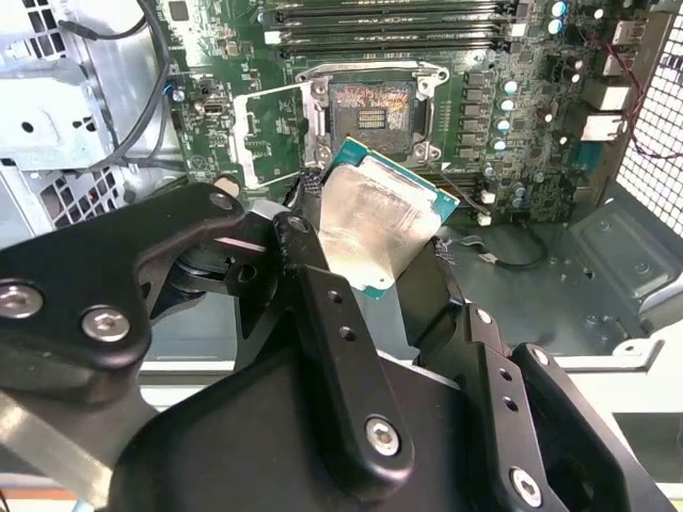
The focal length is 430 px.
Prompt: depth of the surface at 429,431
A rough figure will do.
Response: 8 cm.

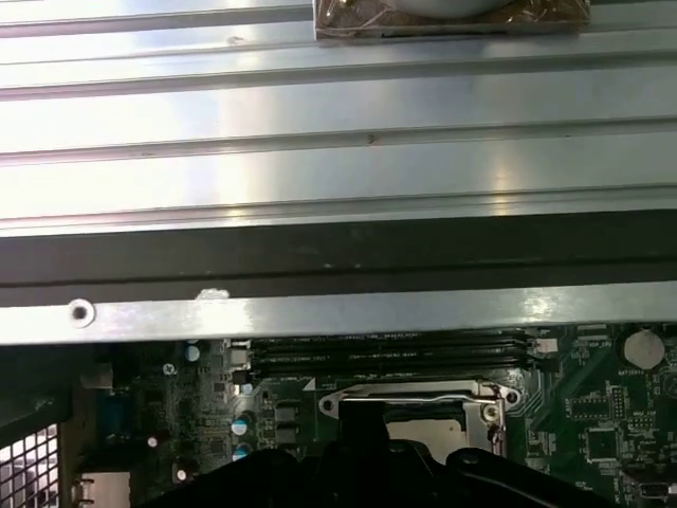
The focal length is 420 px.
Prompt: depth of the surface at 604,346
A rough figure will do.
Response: 21 cm.

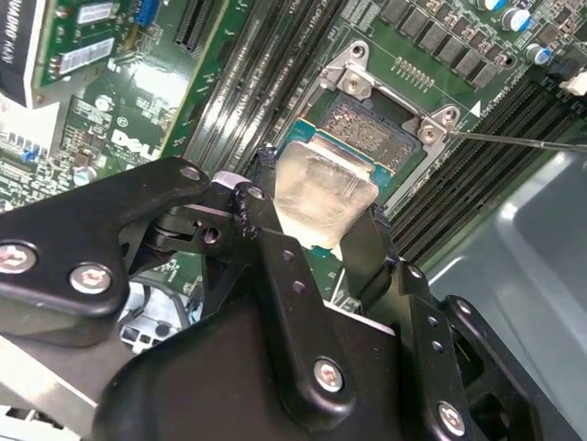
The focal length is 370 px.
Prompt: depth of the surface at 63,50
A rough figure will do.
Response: 11 cm.

